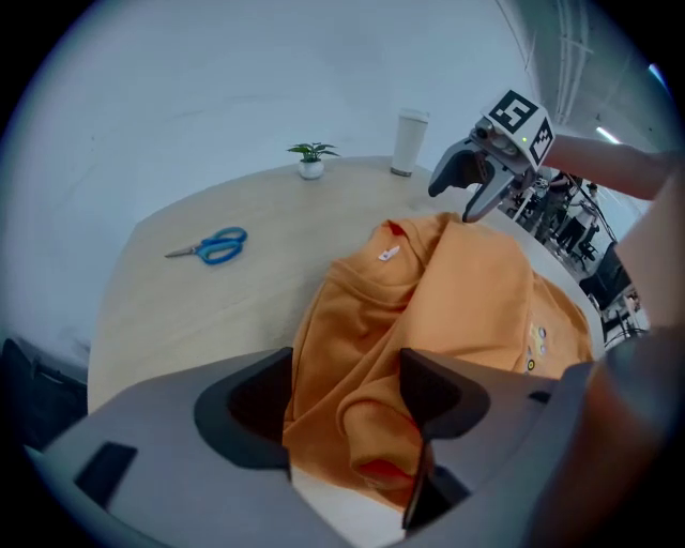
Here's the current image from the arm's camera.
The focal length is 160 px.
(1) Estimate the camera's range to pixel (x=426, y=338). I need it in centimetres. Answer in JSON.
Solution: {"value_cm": 10.7}
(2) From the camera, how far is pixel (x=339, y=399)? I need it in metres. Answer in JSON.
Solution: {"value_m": 0.094}
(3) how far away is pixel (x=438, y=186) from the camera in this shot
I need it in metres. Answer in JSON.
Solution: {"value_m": 0.218}
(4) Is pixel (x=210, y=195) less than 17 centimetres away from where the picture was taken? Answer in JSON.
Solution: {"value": false}
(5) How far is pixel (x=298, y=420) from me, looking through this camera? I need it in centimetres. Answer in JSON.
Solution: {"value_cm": 9.5}
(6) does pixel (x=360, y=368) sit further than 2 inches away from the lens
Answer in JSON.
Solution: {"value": true}
